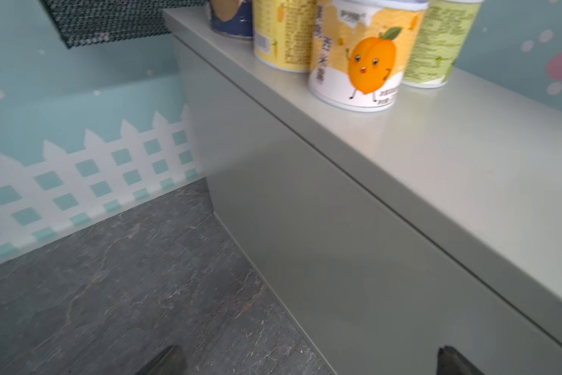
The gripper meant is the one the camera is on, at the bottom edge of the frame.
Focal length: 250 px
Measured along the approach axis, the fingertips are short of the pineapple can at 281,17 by 18.0 centimeters.
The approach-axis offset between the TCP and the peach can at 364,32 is 12.6 centimeters.
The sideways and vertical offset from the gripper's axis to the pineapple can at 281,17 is 1.7 centimeters to the left and 13.0 centimeters up.
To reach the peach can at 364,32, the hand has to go right.
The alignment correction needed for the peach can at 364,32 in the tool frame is 3.7 centimeters to the right and 11.4 centimeters up.
